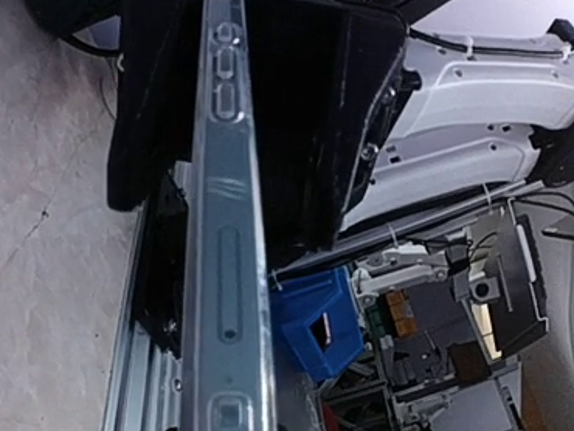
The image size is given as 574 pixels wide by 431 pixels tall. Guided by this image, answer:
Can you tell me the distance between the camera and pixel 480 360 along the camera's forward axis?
3.693 m

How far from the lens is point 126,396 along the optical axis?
0.338 metres

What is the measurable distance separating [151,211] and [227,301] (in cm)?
42.9

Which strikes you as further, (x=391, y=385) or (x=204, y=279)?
(x=391, y=385)

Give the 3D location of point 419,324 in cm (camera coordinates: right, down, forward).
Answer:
(96.8, 79.3, 386.7)

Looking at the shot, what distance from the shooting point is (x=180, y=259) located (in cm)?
45.6

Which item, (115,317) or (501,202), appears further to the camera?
(501,202)

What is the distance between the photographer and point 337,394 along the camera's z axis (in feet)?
12.337

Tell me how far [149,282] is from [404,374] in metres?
3.645

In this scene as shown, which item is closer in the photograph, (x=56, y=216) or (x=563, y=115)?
(x=56, y=216)

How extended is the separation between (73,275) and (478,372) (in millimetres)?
3774

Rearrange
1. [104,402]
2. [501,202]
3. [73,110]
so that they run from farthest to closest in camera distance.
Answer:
[501,202] → [73,110] → [104,402]

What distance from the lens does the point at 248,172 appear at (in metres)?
0.086

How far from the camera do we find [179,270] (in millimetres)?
452

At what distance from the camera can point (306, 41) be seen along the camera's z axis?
0.165 meters

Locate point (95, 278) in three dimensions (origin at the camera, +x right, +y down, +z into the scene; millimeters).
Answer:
(-129, 44, 354)

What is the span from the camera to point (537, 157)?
18.38 inches

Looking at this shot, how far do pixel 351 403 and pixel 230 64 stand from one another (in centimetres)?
387.8

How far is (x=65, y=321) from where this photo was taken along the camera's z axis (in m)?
0.300

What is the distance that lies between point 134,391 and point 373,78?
11.05 inches

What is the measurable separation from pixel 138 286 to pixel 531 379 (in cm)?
579.5

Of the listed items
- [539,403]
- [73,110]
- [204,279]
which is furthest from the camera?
[539,403]

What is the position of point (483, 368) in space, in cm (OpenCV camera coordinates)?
(140.3, 108.3, 364.0)
